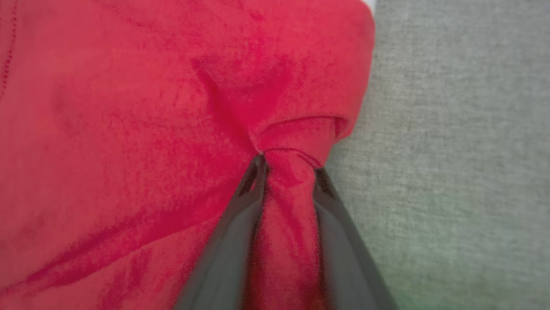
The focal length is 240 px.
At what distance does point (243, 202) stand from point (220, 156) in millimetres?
25

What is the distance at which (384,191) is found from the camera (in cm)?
8.6

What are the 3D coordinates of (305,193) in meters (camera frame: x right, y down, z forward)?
(0.010, 0.012, 0.078)

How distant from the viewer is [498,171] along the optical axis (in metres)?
0.08

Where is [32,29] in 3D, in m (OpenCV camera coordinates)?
(-0.127, -0.065, 0.124)

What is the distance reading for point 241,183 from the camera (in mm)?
84

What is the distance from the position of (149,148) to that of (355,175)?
3.21 inches

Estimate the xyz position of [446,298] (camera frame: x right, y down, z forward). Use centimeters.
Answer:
(5.8, 4.9, 7.8)

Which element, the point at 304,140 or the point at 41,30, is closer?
the point at 304,140

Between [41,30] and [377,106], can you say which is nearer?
[377,106]

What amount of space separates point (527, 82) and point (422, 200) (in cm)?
5.9

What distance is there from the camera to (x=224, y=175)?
0.09 metres

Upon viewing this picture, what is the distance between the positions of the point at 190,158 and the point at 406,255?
87 mm

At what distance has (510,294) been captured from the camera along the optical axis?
0.243 feet

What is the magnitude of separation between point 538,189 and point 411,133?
0.152 feet

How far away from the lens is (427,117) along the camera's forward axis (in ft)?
0.28

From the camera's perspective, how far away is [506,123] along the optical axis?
3.15 inches

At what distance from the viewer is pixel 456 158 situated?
0.08 metres

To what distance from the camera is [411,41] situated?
0.09 meters

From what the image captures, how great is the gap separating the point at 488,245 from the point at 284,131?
8.0 cm
